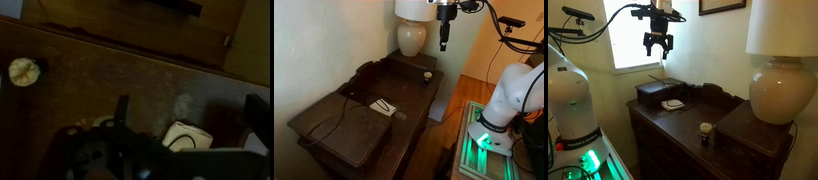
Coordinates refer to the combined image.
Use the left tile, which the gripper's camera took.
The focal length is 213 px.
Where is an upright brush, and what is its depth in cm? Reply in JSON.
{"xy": [24, 72], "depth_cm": 42.0}
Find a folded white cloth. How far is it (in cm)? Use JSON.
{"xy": [186, 142], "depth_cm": 59.0}
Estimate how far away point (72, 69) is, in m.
0.525
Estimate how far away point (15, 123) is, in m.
0.537
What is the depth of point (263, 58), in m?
1.176
